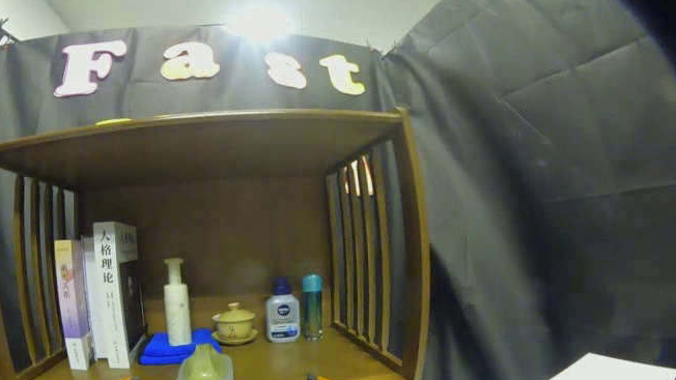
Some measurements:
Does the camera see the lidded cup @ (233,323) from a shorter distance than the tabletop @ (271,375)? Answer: no
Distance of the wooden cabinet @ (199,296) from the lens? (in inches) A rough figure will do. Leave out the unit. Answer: 24
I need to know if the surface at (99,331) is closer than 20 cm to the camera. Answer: no
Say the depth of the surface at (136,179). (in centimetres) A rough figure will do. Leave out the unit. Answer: 56
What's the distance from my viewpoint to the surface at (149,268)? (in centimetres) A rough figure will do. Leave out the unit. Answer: 58
